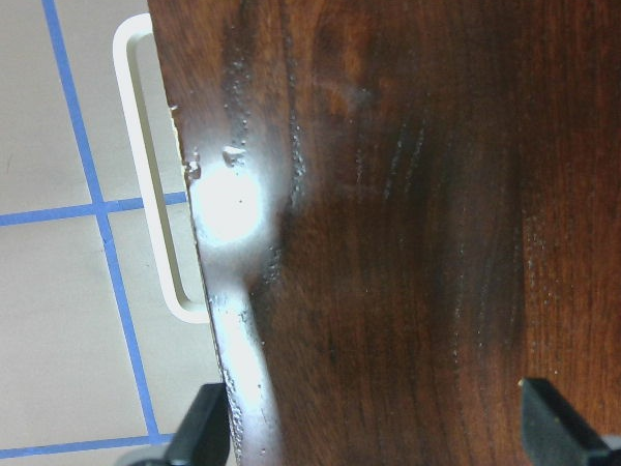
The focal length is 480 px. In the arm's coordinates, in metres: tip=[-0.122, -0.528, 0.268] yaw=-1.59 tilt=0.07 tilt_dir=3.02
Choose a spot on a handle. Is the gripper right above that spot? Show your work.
Handle: at (137, 26)
Spot straight below the gripper: (362, 317)
Offset right in the image ≈ -0.109 m
Offset up in the image ≈ 0.140 m
Image right, in the arm's axes = (cos(yaw), sin(yaw)) = (cos(-1.59), sin(-1.59)) = (-0.019, -1.000)
Image up, in the arm's axes = (-sin(yaw), cos(yaw)) = (1.000, -0.019)
Move = offset right * image right + offset up * image up = -0.109 * (-0.019, -1.000) + 0.140 * (1.000, -0.019) = (0.142, 0.106) m
Goal = tip + move = (-0.122, -0.528) + (0.142, 0.106) = (0.020, -0.422) m
Distance to move = sqrt(0.142^2 + 0.106^2) = 0.177 m
Lined up (within 0.02 m)? 0.177 >= 0.02, so no
